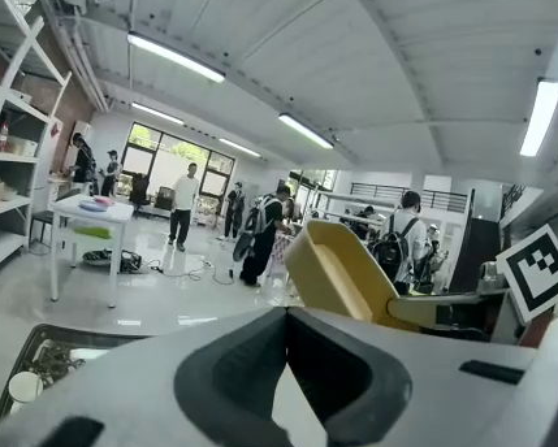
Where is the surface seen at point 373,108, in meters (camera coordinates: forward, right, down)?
(2.345, 1.347, -1.624)

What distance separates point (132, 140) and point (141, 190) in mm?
1320

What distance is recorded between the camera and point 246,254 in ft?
8.95

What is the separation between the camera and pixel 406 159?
11.390 feet

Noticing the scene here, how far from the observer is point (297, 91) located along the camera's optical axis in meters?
2.49

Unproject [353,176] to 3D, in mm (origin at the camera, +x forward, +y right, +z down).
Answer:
(5123, 2055, -1307)

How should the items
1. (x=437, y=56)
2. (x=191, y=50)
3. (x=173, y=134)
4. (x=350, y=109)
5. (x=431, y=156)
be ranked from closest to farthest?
1. (x=437, y=56)
2. (x=191, y=50)
3. (x=350, y=109)
4. (x=431, y=156)
5. (x=173, y=134)

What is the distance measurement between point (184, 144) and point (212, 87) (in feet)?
7.52

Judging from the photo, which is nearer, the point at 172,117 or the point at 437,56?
the point at 437,56

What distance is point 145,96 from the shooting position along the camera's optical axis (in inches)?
121.51

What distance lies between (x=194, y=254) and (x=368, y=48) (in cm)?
385.1

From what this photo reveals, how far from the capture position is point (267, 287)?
2881 mm

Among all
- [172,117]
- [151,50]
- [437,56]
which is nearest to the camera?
[437,56]

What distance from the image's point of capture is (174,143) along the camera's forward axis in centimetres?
455.7

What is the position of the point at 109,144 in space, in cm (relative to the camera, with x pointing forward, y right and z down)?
(380.9, -425.3, -190.2)

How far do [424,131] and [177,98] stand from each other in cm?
466.0

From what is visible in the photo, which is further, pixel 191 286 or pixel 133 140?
pixel 133 140

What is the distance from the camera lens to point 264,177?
529.7 centimetres

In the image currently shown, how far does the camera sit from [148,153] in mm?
4409

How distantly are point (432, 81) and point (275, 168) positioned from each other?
4189 mm

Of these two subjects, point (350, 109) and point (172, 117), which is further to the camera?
point (172, 117)

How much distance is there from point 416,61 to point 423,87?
0.40 meters

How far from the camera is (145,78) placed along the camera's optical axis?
2.72 metres
